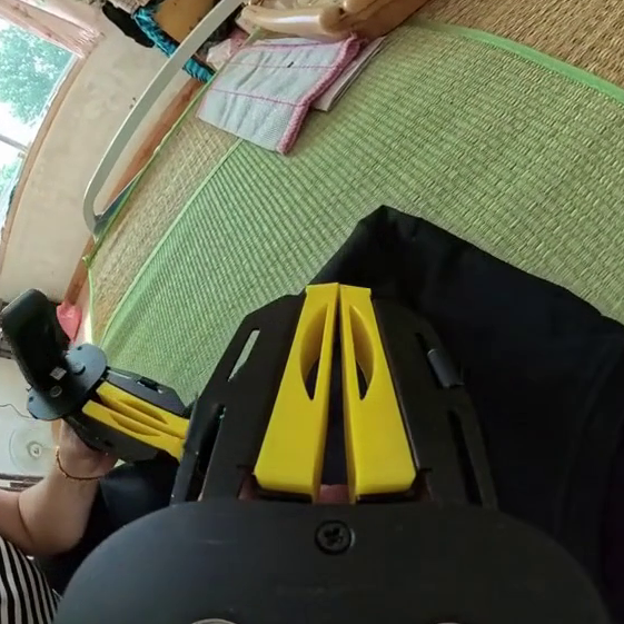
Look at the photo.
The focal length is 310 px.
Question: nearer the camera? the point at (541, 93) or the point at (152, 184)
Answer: the point at (541, 93)

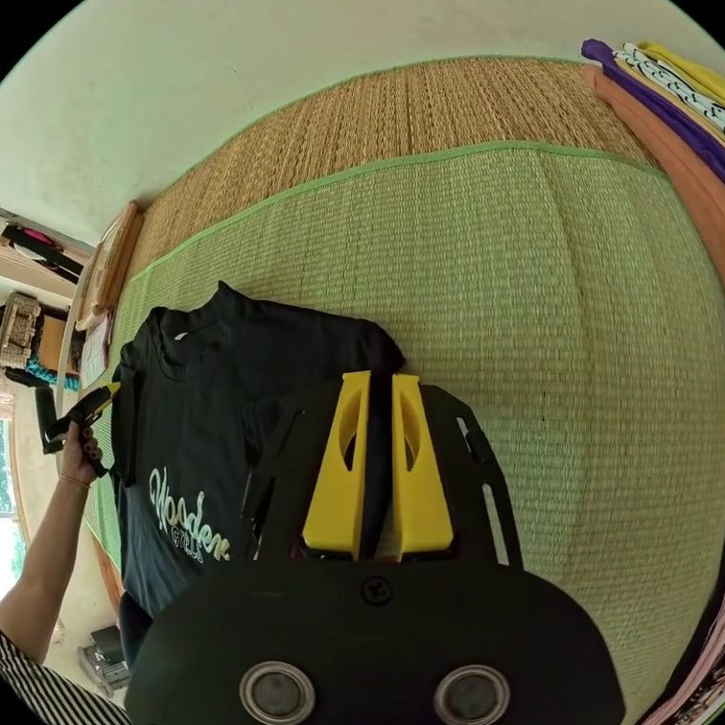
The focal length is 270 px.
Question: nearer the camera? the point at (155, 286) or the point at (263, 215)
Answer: the point at (263, 215)

